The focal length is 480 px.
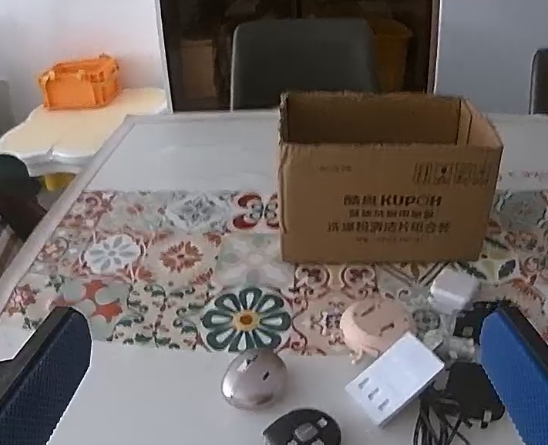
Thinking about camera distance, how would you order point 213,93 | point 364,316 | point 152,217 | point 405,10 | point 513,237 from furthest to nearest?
point 213,93 > point 405,10 > point 152,217 > point 513,237 > point 364,316

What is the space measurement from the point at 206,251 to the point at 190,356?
0.526 feet

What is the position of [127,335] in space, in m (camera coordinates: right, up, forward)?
(-0.150, -0.118, 0.463)

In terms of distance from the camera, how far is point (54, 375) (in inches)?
3.63

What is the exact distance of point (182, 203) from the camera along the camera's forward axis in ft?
2.173

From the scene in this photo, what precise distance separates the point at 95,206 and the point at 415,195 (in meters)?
0.450

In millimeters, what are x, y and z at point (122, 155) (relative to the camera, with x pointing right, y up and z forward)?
(-266, 113, 793)

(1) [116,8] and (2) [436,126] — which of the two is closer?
(2) [436,126]

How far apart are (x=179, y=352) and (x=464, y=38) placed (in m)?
1.173

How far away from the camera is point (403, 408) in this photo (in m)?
0.378

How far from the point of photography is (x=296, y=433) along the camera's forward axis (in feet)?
1.117

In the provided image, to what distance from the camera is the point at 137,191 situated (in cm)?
69.0

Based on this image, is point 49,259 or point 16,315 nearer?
point 16,315

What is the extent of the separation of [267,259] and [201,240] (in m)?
0.092

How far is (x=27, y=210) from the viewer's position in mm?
680

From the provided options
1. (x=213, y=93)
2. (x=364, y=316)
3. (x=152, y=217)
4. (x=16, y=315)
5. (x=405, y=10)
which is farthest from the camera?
(x=213, y=93)

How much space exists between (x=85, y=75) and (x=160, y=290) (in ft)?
4.489

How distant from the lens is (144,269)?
547mm

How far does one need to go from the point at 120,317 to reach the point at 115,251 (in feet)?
0.392

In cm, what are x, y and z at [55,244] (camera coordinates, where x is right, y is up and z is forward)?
(-29.3, -3.4, 58.9)

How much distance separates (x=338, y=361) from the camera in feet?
1.402

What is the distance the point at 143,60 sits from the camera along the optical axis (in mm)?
1765

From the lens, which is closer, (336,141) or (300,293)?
(300,293)
